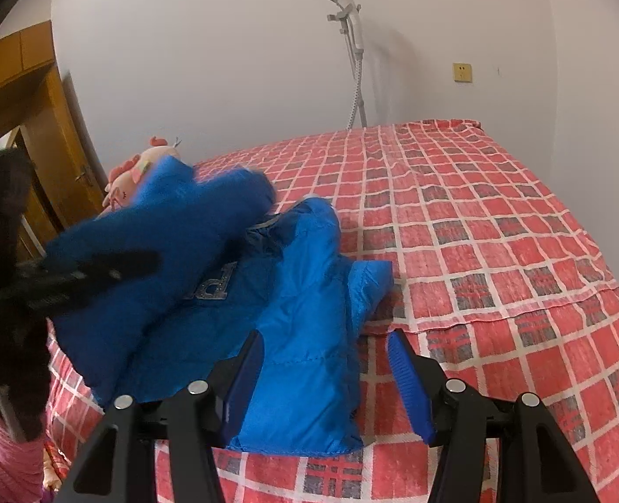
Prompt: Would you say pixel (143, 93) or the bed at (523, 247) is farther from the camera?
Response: pixel (143, 93)

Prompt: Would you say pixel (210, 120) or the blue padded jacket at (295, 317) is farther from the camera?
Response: pixel (210, 120)

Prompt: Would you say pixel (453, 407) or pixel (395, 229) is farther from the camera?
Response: pixel (395, 229)

